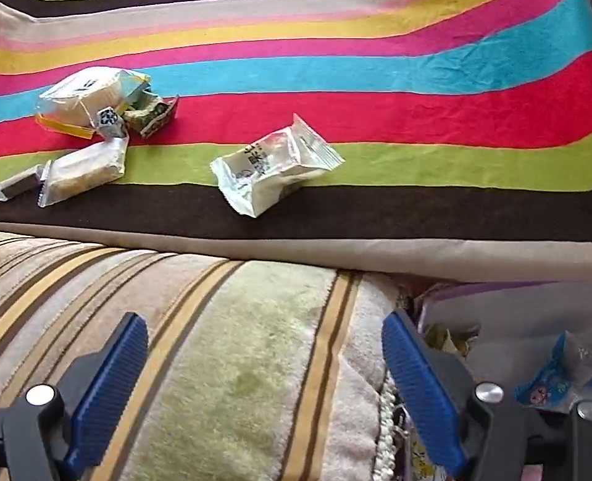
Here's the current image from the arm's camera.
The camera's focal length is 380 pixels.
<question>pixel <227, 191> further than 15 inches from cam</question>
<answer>no</answer>
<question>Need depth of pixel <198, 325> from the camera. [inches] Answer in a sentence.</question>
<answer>It's 6.4 inches away.</answer>
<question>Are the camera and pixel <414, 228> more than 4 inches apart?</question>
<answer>yes</answer>
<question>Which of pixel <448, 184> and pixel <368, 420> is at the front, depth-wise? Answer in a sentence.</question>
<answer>Pretty sure it's pixel <368, 420>.</answer>
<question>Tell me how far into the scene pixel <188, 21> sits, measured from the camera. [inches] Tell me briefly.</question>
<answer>Estimated at 16.9 inches.</answer>
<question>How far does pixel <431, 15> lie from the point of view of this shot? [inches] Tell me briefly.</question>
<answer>About 13.6 inches from the camera.</answer>
